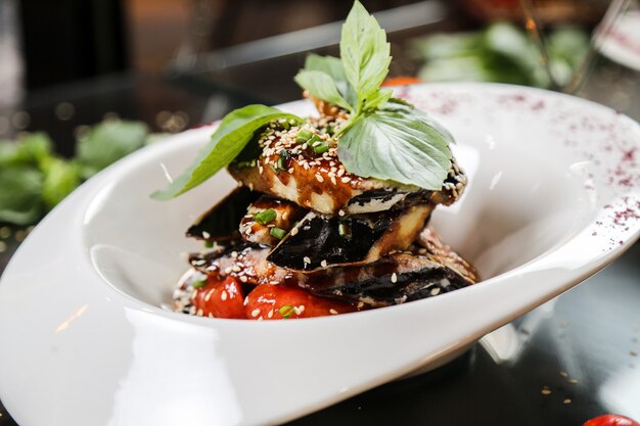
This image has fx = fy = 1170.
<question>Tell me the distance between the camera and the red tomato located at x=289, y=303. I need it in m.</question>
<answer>The camera is 0.414 m from the red tomato located at x=289, y=303.</answer>
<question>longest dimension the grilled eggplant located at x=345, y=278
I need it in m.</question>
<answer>It measures roughly 0.101 m.</answer>
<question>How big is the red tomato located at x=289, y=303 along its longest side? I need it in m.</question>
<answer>Roughly 0.039 m at its longest.</answer>
